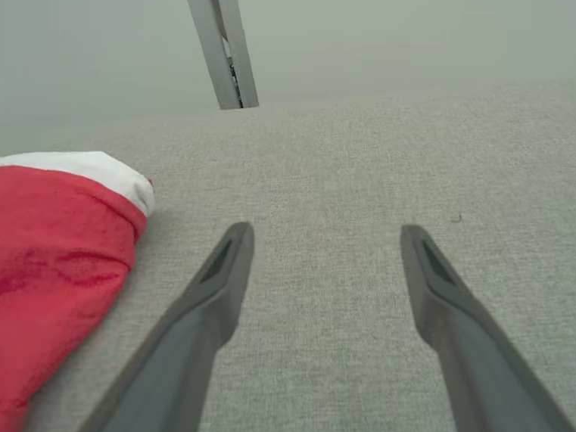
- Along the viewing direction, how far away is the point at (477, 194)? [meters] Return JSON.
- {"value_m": 0.234}
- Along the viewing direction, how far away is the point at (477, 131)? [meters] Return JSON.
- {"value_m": 0.294}
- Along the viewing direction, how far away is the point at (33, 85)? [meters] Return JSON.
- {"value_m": 0.716}
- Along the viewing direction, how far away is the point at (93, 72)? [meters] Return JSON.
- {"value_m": 0.693}
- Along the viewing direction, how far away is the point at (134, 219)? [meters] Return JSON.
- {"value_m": 0.224}
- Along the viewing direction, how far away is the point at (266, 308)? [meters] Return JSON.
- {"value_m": 0.193}
